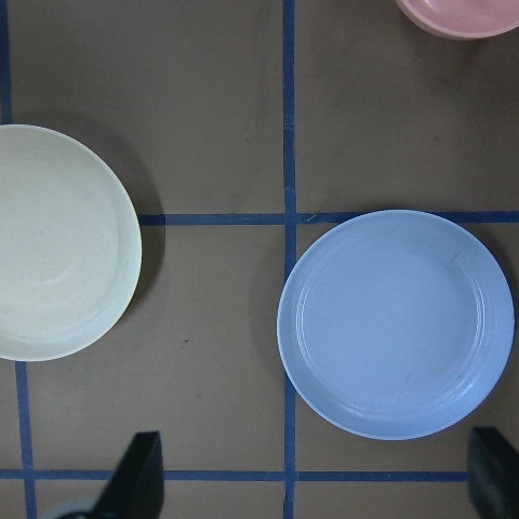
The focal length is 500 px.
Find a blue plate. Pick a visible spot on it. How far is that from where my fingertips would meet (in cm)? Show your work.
Where the fingertips would meet: pixel (312, 444), depth ≈ 16.0 cm
Blue plate: pixel (396, 319), depth ≈ 44.9 cm
Forward = object depth - fingertip depth = 44.9 - 16.0 = 28.9 cm
Right of the fingertips ≈ 9.4 cm
Down from the fingertips ≈ -0.3 cm
Straight-line distance = √(forward² + right² + down²) = √(28.9² + 9.4² + (-0.3)²) = 30.4 cm
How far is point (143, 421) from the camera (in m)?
0.47
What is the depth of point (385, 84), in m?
0.43
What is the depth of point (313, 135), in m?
0.43
